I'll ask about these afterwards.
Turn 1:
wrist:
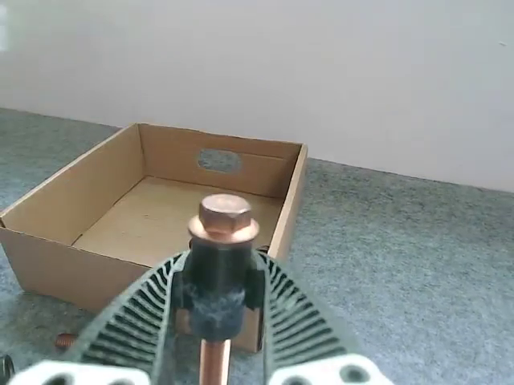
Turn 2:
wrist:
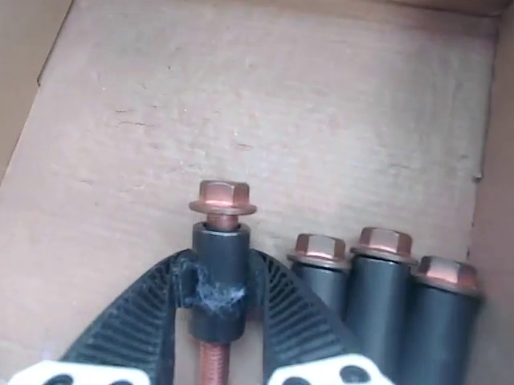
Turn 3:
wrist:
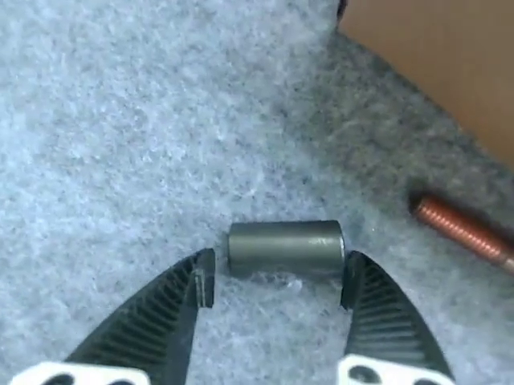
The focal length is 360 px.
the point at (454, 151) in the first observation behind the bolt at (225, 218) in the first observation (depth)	12.0 inches.
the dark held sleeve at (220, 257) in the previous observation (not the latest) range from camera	4.3 inches.
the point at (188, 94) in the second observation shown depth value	6.4 inches.
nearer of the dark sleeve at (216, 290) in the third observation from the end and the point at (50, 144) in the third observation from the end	The dark sleeve at (216, 290) in the third observation from the end.
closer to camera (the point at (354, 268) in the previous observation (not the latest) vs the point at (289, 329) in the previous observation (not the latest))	The point at (289, 329) in the previous observation (not the latest).
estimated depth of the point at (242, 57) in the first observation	16.8 inches.
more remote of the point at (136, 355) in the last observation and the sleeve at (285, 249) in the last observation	The sleeve at (285, 249) in the last observation.
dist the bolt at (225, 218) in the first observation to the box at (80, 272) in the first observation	6.8 inches.
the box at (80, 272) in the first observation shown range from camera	9.2 inches.
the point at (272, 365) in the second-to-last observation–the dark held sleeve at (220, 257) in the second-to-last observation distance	1.5 inches.
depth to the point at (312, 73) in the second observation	6.2 inches.
